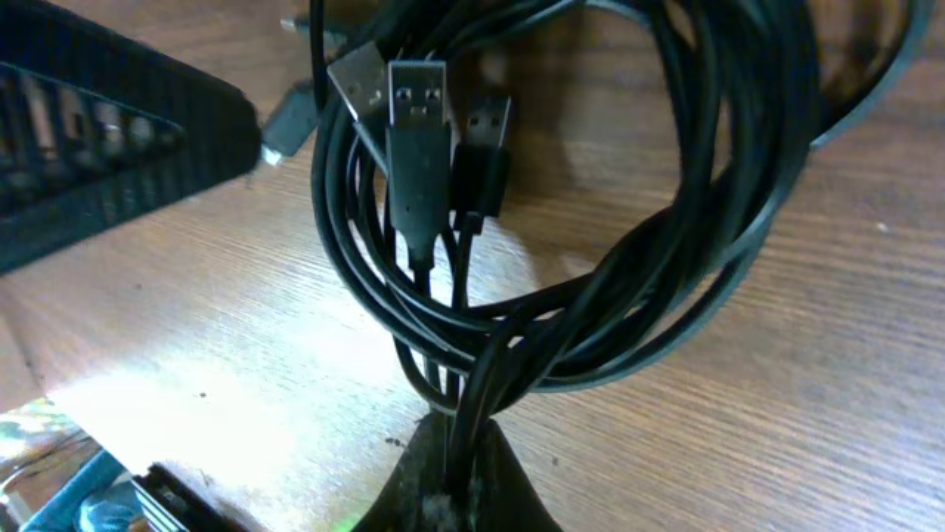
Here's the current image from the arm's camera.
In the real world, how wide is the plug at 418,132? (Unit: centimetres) 1.3
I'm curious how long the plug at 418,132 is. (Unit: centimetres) 4.6
